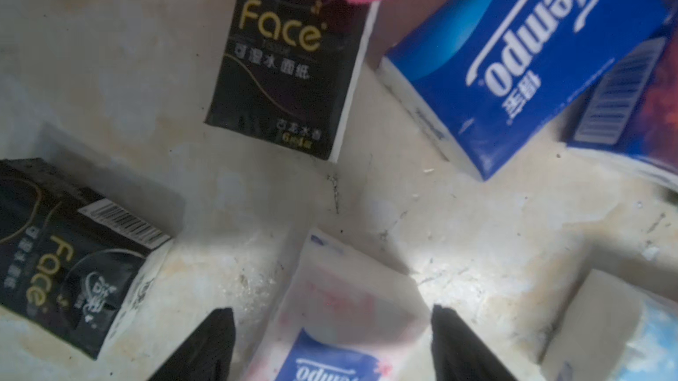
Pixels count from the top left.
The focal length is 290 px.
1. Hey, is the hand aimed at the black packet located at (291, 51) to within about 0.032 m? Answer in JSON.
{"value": false}
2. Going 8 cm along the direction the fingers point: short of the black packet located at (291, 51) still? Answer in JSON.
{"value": false}
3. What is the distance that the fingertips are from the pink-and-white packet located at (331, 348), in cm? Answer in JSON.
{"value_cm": 1.3}
